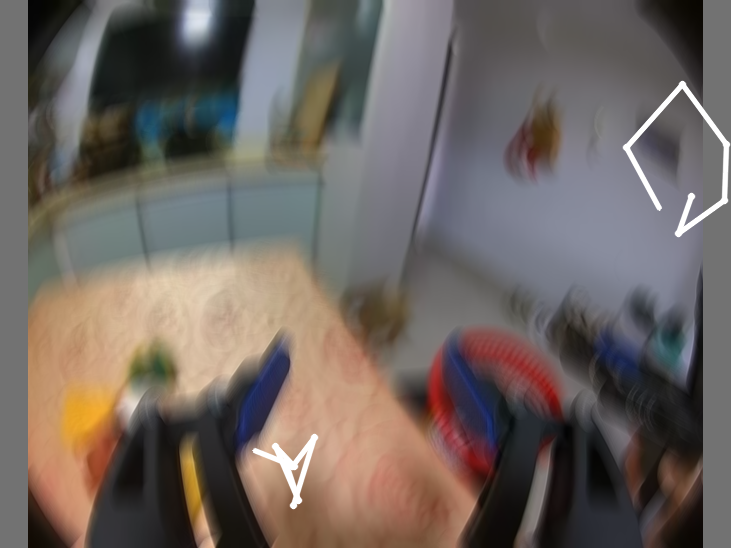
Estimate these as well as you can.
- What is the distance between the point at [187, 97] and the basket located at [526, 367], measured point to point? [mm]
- 1687 millimetres
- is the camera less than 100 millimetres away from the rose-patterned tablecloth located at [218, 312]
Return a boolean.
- false
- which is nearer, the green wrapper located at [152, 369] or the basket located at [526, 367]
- the green wrapper
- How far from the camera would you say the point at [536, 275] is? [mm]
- 1666 millimetres
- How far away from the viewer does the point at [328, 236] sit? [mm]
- 1096 millimetres
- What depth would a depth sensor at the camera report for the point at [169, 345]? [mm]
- 250 millimetres
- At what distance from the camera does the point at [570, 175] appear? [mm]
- 1246 millimetres
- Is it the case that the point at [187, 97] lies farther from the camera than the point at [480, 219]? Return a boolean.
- false
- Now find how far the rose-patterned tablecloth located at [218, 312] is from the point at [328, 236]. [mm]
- 814 millimetres
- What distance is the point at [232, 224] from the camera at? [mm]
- 907 millimetres
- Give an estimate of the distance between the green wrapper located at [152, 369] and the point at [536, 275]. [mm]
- 2118 millimetres
